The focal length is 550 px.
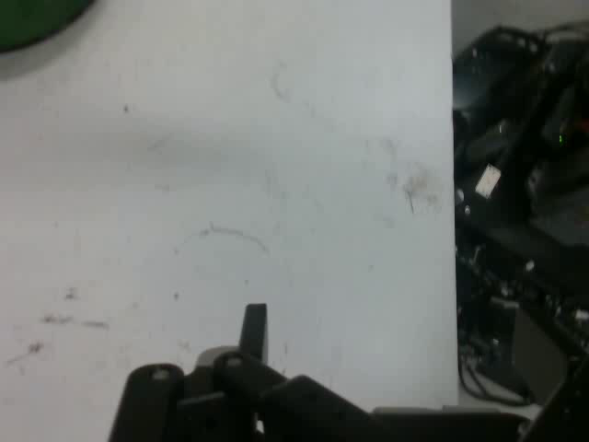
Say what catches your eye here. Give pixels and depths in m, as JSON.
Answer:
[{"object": "green plate", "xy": [37, 17], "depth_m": 0.450}]

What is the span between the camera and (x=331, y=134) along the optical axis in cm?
47.3

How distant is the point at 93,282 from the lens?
43.3 centimetres

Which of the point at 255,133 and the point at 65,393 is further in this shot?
the point at 255,133

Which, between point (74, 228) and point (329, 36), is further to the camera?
point (329, 36)

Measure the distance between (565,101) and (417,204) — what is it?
0.41 meters

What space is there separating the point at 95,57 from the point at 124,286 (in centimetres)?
18.9

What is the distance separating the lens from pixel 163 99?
0.46m

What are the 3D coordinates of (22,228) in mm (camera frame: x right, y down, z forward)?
(-210, 7, 433)

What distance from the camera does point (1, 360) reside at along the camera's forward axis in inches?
16.43

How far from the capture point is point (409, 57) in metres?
0.49

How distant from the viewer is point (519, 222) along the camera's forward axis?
0.76 metres

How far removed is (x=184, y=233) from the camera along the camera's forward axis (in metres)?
0.45

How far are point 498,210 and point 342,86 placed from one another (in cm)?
37.7

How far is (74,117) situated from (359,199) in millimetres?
241

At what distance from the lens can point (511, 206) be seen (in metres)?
0.76

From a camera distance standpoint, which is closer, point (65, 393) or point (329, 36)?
point (65, 393)

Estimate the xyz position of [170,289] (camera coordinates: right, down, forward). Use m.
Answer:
(-0.098, 0.055, 0.440)
